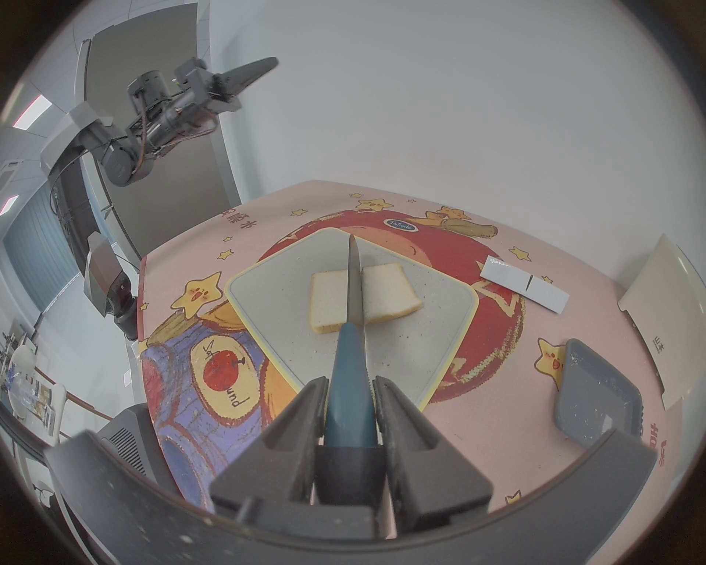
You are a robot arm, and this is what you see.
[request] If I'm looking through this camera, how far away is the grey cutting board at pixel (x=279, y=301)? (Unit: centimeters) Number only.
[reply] 20.6
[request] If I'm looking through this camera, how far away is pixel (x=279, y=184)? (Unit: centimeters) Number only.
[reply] 79.6
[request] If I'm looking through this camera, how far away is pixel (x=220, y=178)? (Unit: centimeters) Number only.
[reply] 66.2
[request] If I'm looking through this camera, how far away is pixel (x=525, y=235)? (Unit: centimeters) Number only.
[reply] 31.3
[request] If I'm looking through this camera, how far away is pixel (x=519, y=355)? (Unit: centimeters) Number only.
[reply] 14.1
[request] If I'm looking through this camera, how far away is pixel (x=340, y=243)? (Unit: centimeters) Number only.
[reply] 29.1
